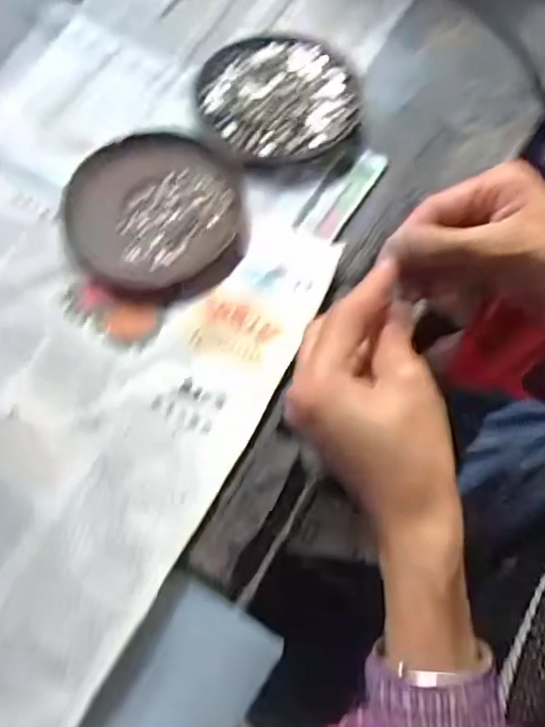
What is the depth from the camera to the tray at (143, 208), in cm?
35.8
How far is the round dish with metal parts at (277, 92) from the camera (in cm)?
39.4
